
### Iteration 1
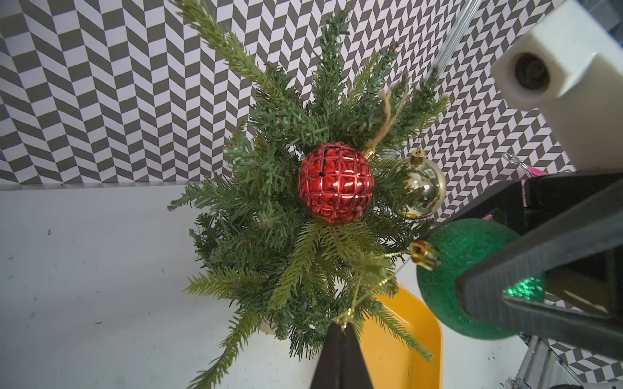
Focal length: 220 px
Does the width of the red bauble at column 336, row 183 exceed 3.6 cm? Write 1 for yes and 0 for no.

1


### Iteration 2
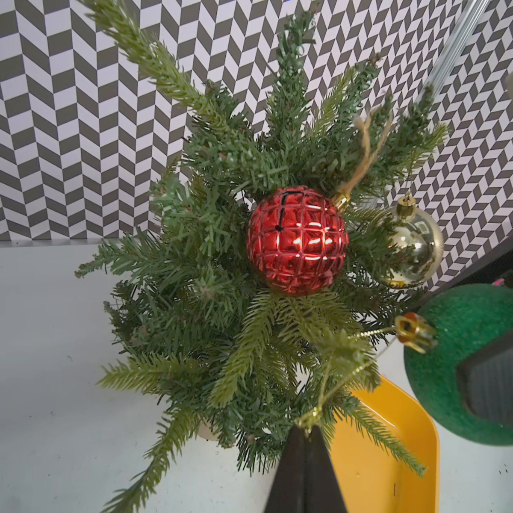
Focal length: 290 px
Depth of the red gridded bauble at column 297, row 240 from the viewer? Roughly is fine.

Around 15 cm

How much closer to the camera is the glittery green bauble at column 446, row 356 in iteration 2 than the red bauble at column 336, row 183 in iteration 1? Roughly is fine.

4 cm

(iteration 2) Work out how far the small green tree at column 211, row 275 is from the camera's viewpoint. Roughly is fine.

Around 14 cm

